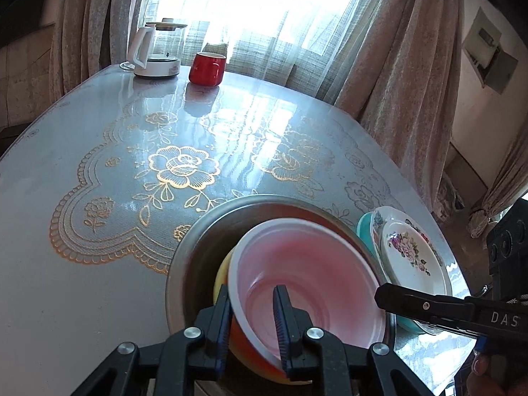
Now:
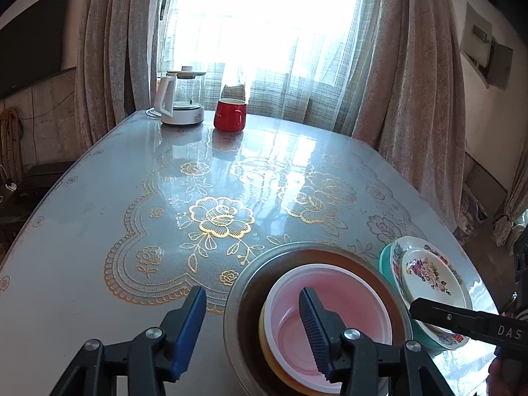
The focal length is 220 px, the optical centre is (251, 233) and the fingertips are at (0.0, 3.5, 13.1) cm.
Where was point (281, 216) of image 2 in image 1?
[251, 171]
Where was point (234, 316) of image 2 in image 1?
[179, 278]
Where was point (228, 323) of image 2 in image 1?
[172, 286]
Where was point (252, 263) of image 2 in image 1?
[208, 214]
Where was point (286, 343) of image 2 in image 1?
[255, 315]
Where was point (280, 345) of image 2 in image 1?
[249, 317]
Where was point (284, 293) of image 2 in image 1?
[253, 252]
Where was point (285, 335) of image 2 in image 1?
[253, 306]
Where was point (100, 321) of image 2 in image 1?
[40, 285]
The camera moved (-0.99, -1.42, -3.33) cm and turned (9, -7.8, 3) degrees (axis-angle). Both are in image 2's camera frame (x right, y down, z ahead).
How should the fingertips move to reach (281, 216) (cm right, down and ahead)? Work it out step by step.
In image 1: (251, 171)
Lens distortion: too large to triangulate
Estimated depth ≈ 33.0 cm
Right of the camera ≈ 4.6 cm
Down from the camera ≈ -2.4 cm
From the fingertips = (right, down, depth) − fingertips = (4.6, -2.4, 33.0) − (0.0, 3.5, 13.1) = (4.6, -5.9, 19.9) cm
Between the fingers? no
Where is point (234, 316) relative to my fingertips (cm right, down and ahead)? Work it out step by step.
In image 1: (179, 278)
Lens distortion: too large to triangulate
Estimated depth ≈ 14.9 cm
Right of the camera ≈ -1.2 cm
Down from the camera ≈ 6.0 cm
From the fingertips = (right, down, depth) − fingertips = (-1.2, 6.0, 14.9) − (0.0, 3.5, 13.1) = (-1.2, 2.5, 1.8) cm
Between the fingers? no
